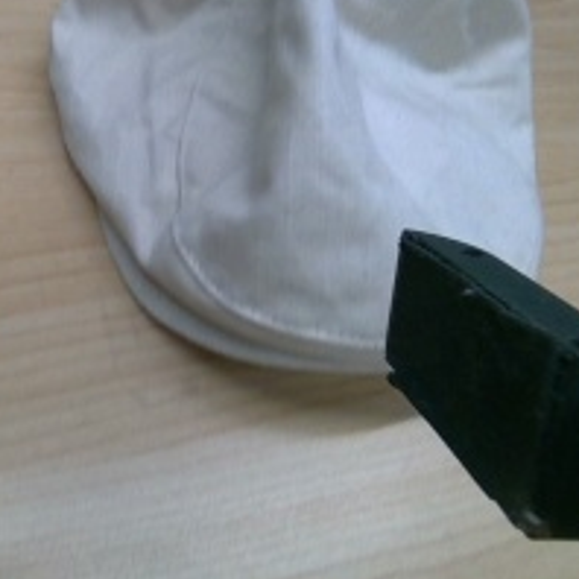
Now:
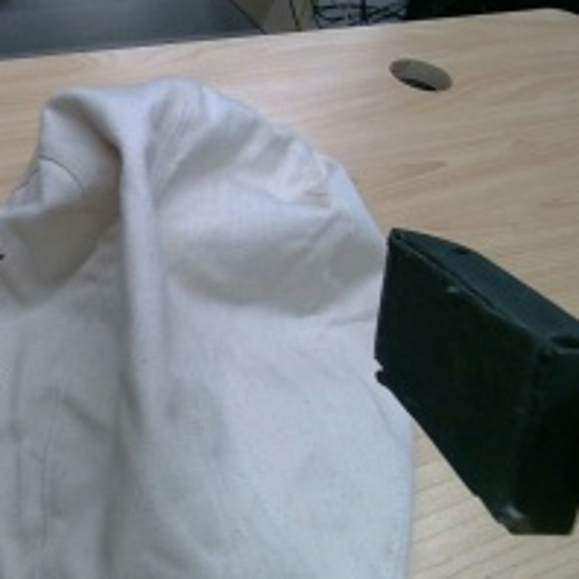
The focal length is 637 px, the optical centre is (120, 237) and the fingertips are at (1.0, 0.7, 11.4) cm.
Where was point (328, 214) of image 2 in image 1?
out of view
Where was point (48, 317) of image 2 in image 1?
[175, 42]
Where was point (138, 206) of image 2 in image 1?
out of view
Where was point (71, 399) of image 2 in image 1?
[207, 91]
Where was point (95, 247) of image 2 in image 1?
out of view
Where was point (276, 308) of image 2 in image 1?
[407, 54]
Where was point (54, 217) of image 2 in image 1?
out of view
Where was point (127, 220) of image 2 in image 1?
out of view
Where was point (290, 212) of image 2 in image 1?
out of view
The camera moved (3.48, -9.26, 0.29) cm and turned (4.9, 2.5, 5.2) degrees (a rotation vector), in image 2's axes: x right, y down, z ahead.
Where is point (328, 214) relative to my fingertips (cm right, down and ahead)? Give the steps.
In image 1: out of view, so can't triangulate
Depth ~ 25.6 cm
Right of the camera = (x - centre x) * depth / focal length = (328 - 120) * 25.6 / 637 = 8.4 cm
Down from the camera = (y - centre y) * depth / focal length = (214 - 237) * 25.6 / 637 = -0.9 cm
Offset = (right, down, depth) - fingertips = (8.4, -0.9, 25.6) - (1.0, 0.7, 11.4) = (7.4, -1.6, 14.2) cm
Between the fingers? no
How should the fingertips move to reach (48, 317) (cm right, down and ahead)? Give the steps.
In image 1: (175, 42)
Lens distortion: small
Corrected for the turn = (175, 42) rotated by (-4.9, -2.5, -5.2) degrees = (131, 98)
Parallax in y = 98 - 317 = -219 px
Pixels from centre = 98 - 237 = -139 px
Depth = (focal length * move down - pixels from centre * move ahead) / parallax = (637 * (-9.26) - (-139) * 0.29) / (-219) = (-5898.62 - (-40.31)) / (-219) = -5858.31 / (-219) = 26.8 cm
Right of the camera = (x - centre x) * depth / focal length = (48 - 120) * 26.8 / 637 = -3.0 cm
Down from the camera = (y - centre y) * depth / focal length = (317 - 237) * 26.8 / 637 = 3.4 cm
Offset = (right, down, depth) - fingertips = (-3.0, 3.4, 26.8) - (1.0, 0.7, 11.4) = (-4.0, 2.7, 15.4) cm
Between the fingers? no
